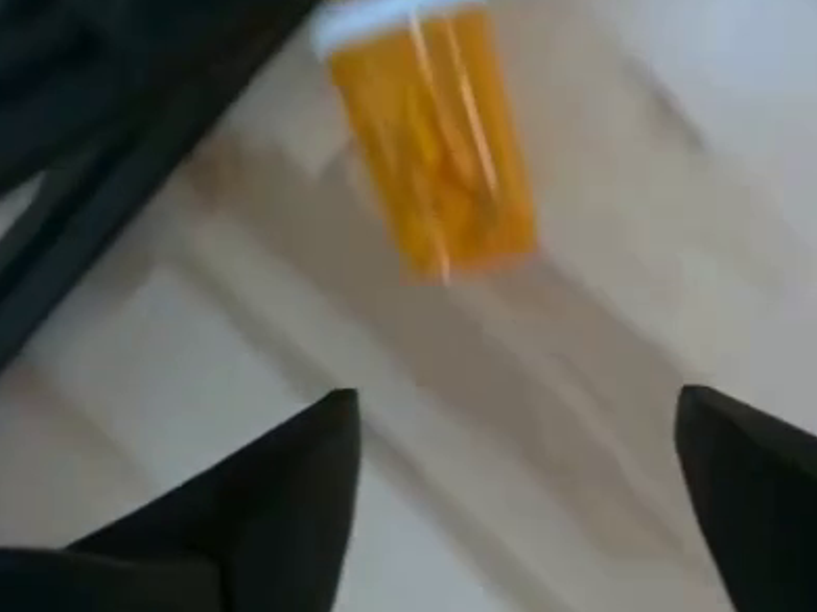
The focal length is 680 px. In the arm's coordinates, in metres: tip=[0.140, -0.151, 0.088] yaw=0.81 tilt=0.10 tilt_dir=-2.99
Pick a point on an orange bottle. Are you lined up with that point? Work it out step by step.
Orange bottle: pixel (431, 118)
Spot straight below the gripper: (517, 268)
Error right in the image ~ -0.023 m
Error up in the image ~ 0.046 m
Image right, in the arm's axes = (cos(yaw), sin(yaw)) = (cos(0.81), sin(0.81)) = (0.689, 0.724)
Image up, in the arm's axes = (-sin(yaw), cos(yaw)) = (-0.724, 0.689)
Move = error right * image right + error up * image up = -0.023 * (0.689, 0.724) + 0.046 * (-0.724, 0.689) = (-0.049, 0.015) m
Goal = tip + move = (0.140, -0.151) + (-0.049, 0.015) = (0.091, -0.136) m
Length of the move = sqrt((-0.049)**2 + 0.015**2) = 0.051 m
Lined up (within 0.02 m)? 0.051 >= 0.02, so no
